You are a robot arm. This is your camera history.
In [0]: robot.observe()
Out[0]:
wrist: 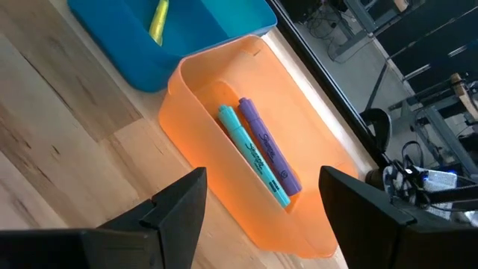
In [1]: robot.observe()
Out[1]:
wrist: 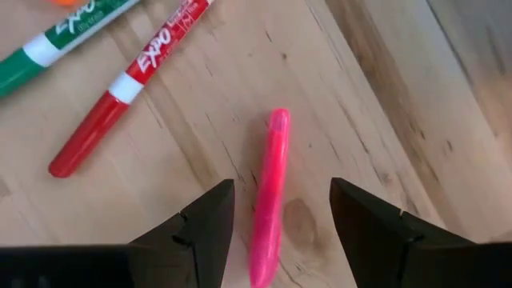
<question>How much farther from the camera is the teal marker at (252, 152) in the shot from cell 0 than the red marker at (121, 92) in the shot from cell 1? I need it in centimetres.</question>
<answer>12.9 centimeters</answer>
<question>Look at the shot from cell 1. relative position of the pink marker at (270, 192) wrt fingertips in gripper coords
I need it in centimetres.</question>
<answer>left 0.7 centimeters, then down 1.0 centimeters, then forward 1.3 centimeters</answer>
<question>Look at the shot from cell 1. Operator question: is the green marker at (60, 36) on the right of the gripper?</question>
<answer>no</answer>
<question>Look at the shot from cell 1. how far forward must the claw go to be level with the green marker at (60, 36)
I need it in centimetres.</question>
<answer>3.0 centimeters</answer>
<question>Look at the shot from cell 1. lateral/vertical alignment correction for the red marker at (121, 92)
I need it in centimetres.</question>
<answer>left 7.5 centimeters, then up 3.6 centimeters</answer>
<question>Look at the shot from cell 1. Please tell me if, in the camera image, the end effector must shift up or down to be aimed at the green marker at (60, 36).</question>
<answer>up</answer>
